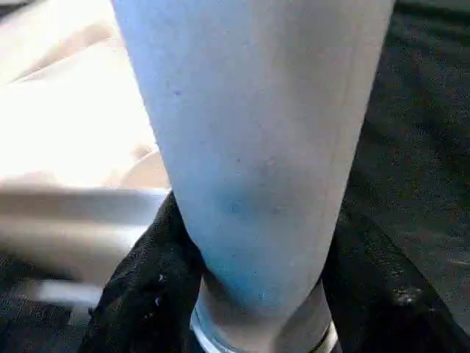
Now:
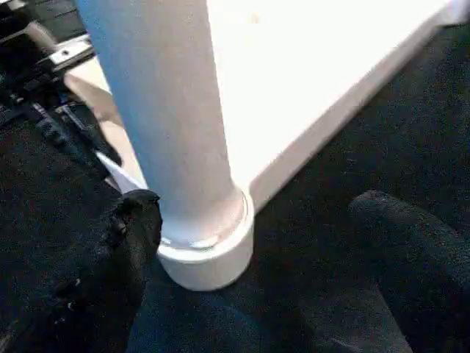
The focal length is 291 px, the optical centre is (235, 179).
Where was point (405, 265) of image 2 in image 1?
on the gripper
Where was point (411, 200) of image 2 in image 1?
[428, 228]
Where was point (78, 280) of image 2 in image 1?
on the gripper
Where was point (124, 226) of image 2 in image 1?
on the gripper
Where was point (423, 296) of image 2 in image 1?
on the gripper
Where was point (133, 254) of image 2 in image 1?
on the gripper
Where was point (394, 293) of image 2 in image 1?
on the gripper
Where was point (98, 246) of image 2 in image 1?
on the gripper
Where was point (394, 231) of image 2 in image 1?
on the gripper
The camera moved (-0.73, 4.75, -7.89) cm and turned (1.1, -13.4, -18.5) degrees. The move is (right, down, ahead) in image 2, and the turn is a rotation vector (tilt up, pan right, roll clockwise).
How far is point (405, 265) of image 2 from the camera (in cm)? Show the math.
Match in image 1: it moves with the camera, so can't triangulate
Estimated depth ~ 7.1 cm
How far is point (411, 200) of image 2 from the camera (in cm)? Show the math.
Match in image 1: (428, 228)
Lens distortion: small
With the camera's turn undone = (428, 228) rotated by (-1.1, 13.4, 18.5) degrees = (512, 328)
Parallax in y = 328 - 200 = 128 px
Pixels from centre = 328 - 179 = 149 px
Depth = (focal length * move down - pixels from centre * move ahead) / parallax = (291 * 4.75 - 149 * (-7.89)) / 128 = (1382.25 - (-1175.61)) / 128 = 2557.86 / 128 = 20.0 cm
